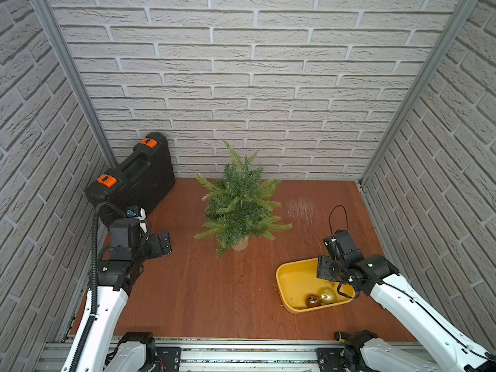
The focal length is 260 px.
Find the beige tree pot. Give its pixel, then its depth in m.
(244, 244), 0.970 m
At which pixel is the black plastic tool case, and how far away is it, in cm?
(141, 178), 93.5 cm
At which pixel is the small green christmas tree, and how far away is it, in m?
(236, 208), 0.828 m
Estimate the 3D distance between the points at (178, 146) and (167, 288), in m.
0.599
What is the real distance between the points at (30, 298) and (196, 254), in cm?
51.0
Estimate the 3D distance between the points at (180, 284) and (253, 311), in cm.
26.9
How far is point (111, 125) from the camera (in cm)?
104.8
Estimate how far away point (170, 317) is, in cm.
83.5
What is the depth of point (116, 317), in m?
0.486
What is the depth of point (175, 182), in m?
1.218
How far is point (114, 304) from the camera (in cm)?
47.3
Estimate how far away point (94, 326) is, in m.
0.444
